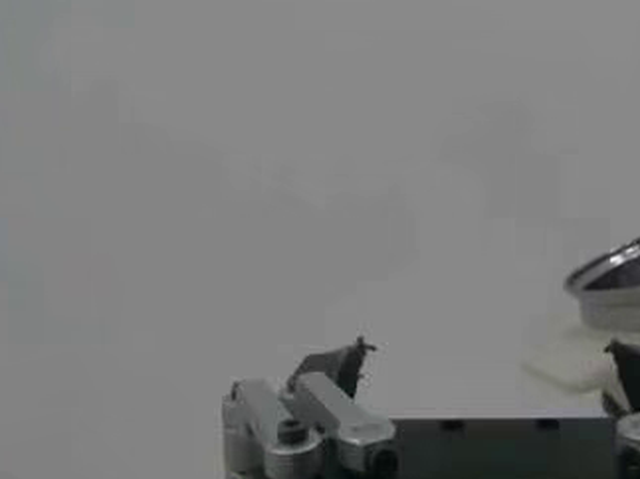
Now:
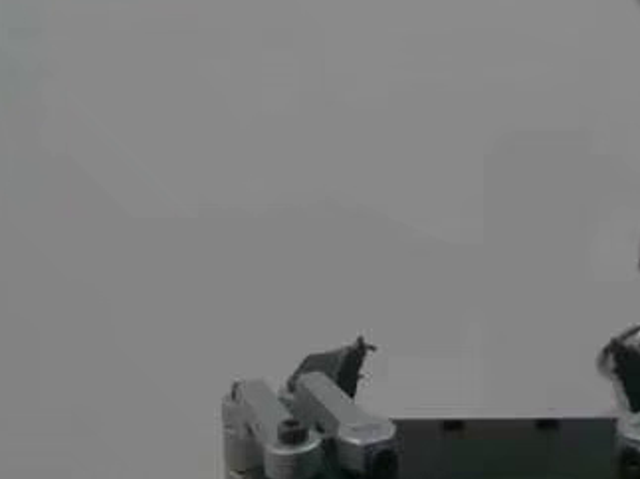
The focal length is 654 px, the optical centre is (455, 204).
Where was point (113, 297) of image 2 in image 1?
[97, 230]
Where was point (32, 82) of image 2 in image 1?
[8, 13]
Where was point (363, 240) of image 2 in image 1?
[345, 176]
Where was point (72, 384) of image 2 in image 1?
[59, 315]
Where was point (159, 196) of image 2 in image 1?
[141, 131]
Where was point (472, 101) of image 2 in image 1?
[453, 40]
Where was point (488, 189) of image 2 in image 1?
[468, 127]
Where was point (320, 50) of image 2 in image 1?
out of view
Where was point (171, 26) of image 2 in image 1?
out of view
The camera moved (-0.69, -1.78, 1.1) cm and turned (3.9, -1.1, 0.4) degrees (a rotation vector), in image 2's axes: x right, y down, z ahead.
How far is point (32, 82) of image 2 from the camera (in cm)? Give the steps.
In image 1: (8, 13)
Lens distortion: small
Corrected for the turn = (8, 13) rotated by (-3.9, 1.1, -0.4) degrees = (32, 65)
Parallax in y = 65 - 82 = -17 px
Pixels from centre = 65 - 204 = -139 px
Depth = (focal length × move down - pixels from centre × move ahead) / parallax = (654 × (-1.78) - (-139) × 1.1) / (-17) = (-1164.12 - (-152.9)) / (-17) = -1011.22 / (-17) = 59.5 cm
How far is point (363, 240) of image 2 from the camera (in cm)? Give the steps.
In image 1: (345, 176)
Lens distortion: small
Corrected for the turn = (345, 176) rotated by (-3.9, 1.1, -0.4) degrees = (358, 221)
Parallax in y = 221 - 240 = -19 px
Pixels from centre = 221 - 204 = 17 px
Depth = (focal length × move down - pixels from centre × move ahead) / parallax = (654 × (-1.78) - 17 × 1.1) / (-19) = (-1164.12 - 18.7) / (-19) = -1182.82 / (-19) = 62.3 cm
